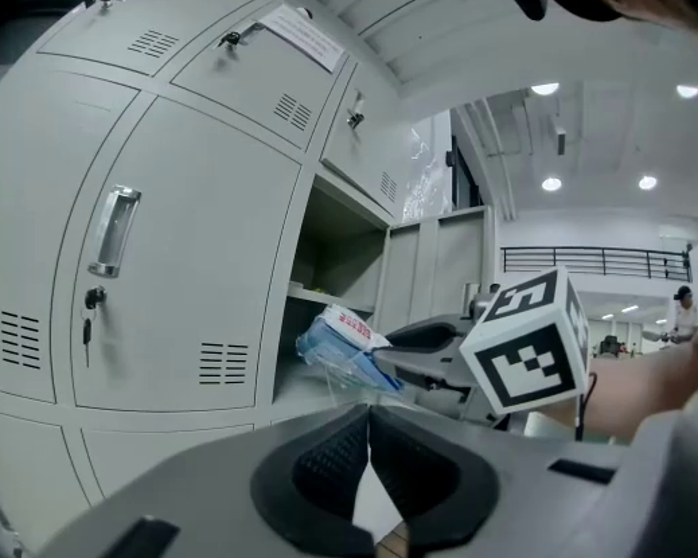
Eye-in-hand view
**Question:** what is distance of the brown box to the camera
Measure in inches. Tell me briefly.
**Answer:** I can't answer that: there isn't a brown box in the photo.

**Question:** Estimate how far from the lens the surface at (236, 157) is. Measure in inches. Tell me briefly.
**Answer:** Roughly 10.8 inches from the viewpoint.

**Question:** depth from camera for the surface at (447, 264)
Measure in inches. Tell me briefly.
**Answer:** Maybe 15.4 inches.

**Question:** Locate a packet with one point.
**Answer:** (340, 344)

